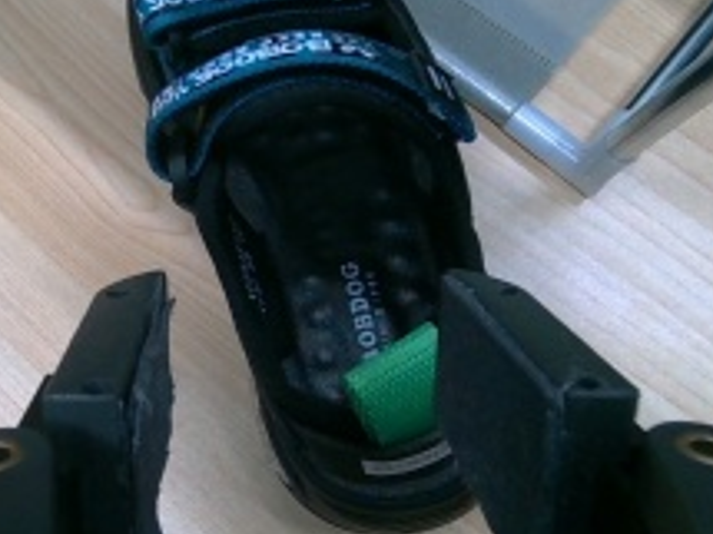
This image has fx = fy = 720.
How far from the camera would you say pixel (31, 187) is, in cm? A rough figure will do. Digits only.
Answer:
22
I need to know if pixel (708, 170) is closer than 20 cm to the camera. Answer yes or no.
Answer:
no
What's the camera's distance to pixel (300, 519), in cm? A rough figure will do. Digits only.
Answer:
21
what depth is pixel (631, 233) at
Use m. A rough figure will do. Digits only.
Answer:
0.24
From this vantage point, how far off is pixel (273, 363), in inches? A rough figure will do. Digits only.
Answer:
6
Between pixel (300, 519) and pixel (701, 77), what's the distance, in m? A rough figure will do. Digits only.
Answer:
0.15
